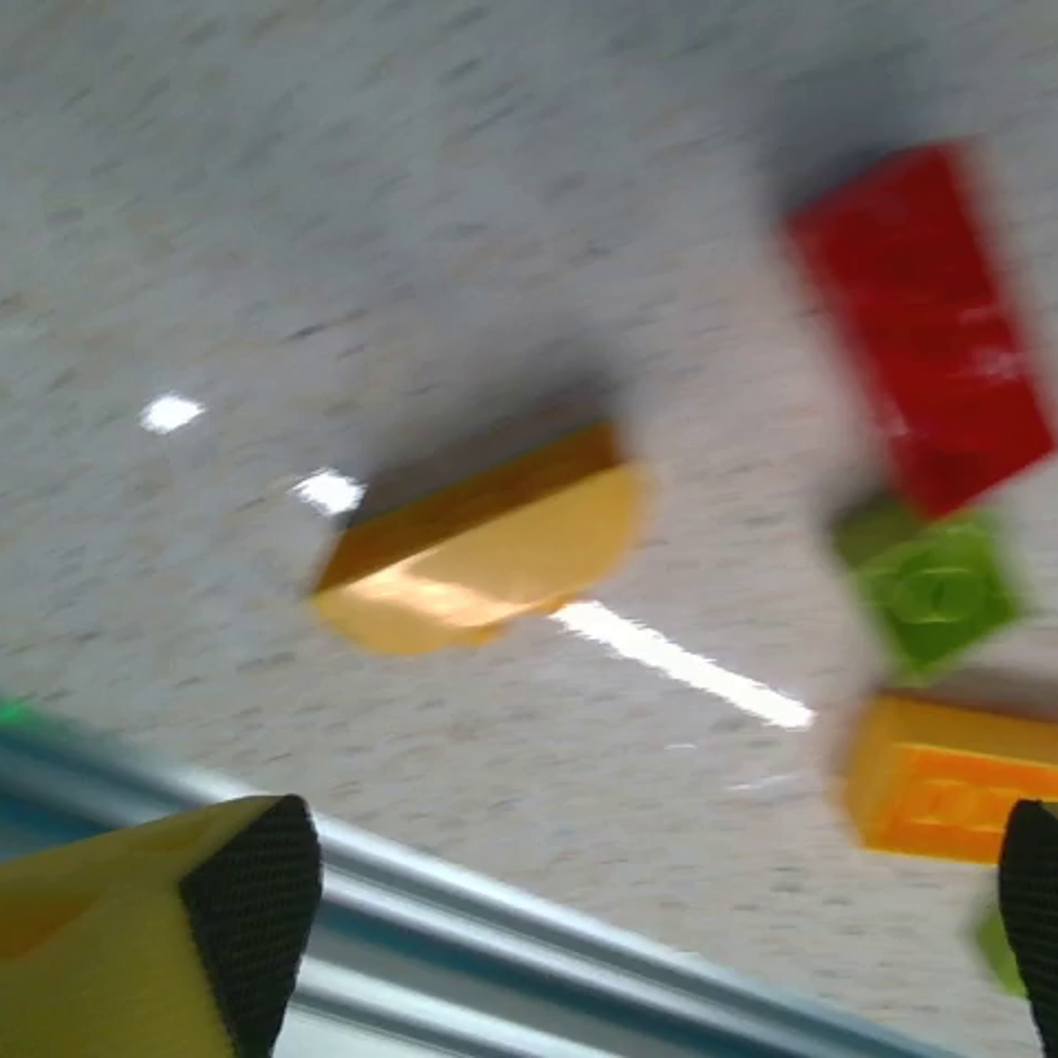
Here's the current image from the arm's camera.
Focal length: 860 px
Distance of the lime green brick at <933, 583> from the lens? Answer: Close to 17.8 cm.
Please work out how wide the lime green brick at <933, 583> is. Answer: 2.9 cm or so.
